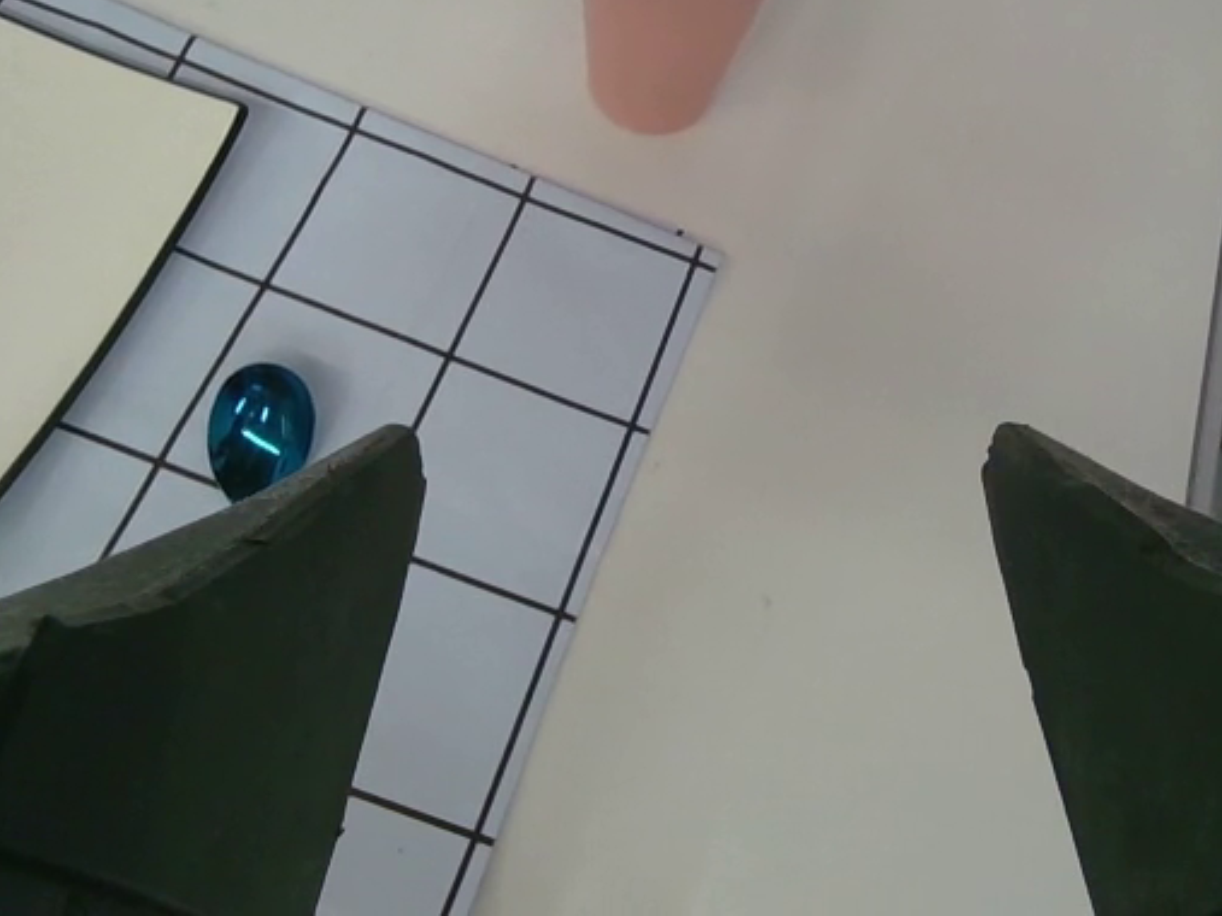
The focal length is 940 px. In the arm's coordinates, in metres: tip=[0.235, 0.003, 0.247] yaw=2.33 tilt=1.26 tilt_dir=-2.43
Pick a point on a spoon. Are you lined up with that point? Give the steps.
Spoon: pixel (263, 410)
Spot straight below the gripper: (609, 598)
Offset right in the picture ≈ -0.133 m
Offset up in the picture ≈ 0.063 m
Picture right, in the arm's axes = (cos(yaw), sin(yaw)) = (cos(2.33), sin(2.33)) = (-0.688, 0.725)
Picture up, in the arm's axes = (-sin(yaw), cos(yaw)) = (-0.725, -0.688)
Move = offset right × picture right + offset up × picture up = -0.133 × (-0.688, 0.725) + 0.063 × (-0.725, -0.688) = (0.046, -0.140) m
Goal = tip + move = (0.235, 0.003) + (0.046, -0.140) = (0.281, -0.137) m
Length of the move = √(0.046² + (-0.140)²) = 0.147 m
Lined up (within 0.02 m)? 0.147 ≥ 0.02, so no
